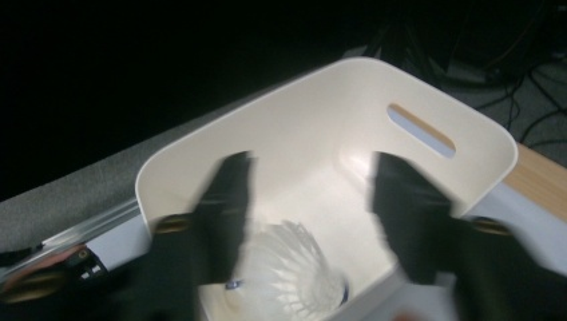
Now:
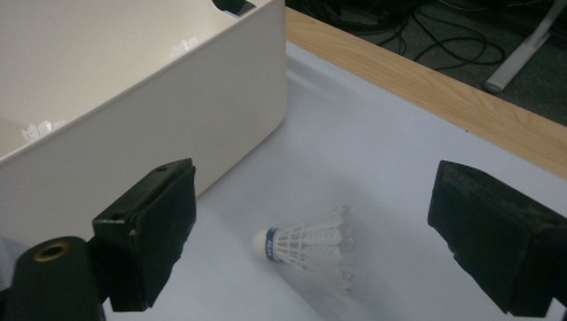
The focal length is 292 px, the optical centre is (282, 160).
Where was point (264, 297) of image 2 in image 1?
out of view
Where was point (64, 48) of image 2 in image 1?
[256, 150]
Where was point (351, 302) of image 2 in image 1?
out of view
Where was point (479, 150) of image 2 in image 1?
out of view
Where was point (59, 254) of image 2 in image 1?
on the gripper
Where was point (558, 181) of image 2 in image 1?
out of view
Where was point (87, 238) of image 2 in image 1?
out of view
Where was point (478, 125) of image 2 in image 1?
out of view
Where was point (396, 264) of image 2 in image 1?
out of view
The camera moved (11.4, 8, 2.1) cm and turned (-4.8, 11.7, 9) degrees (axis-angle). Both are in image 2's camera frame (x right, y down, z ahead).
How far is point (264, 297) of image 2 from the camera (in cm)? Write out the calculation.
In image 1: out of view, so can't triangulate
Estimated depth ≈ 23.0 cm
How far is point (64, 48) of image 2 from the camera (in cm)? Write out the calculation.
In image 1: (256, 150)
Lens distortion: small
Without the rotation = (256, 150) rotated by (4.8, -11.7, -9) degrees = (190, 134)
Disparity in x = 190 - 64 = 126 px
Pixels from centre = 190 - 282 = -92 px
Depth = (focal length × move right - pixels from centre × move ahead) / disparity = (292 × 11.4 - (-92) × 2.1) / 126 = (3328.8 - (-193.2)) / 126 = 3522 / 126 = 28.0 cm
